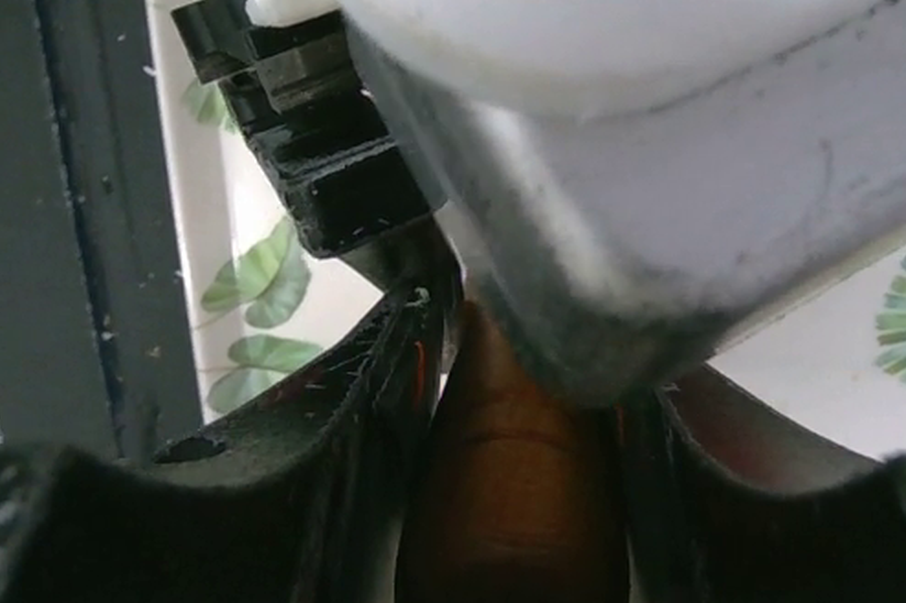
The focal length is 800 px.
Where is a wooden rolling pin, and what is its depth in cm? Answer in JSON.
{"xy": [516, 532], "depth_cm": 9.2}
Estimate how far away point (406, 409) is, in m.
0.11
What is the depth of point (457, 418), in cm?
11.3
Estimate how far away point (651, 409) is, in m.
0.09
